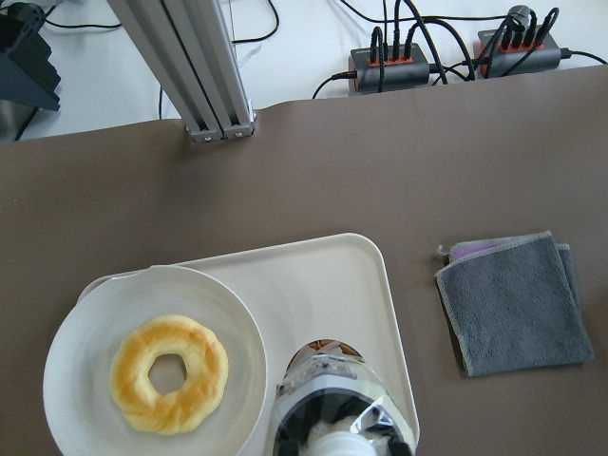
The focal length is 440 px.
| 3D distance between the spot at [22, 348] and the spot at [203, 48] | 345 mm |
| proximity winner the spot at [29, 270] vs the spot at [203, 48] | The spot at [203, 48] |
| lens-to-spot at [165, 80] distance | 348 mm |
| distance camera to the spot at [390, 389] | 423 mm |
| Euclidean the spot at [165, 80]–the spot at [29, 270] | 255 mm |
| camera-to-spot at [225, 267] distance | 444 mm |
| spatial distance the spot at [386, 274] to the spot at [225, 267] | 162 mm |
| range to the spot at [22, 348] | 434 mm |
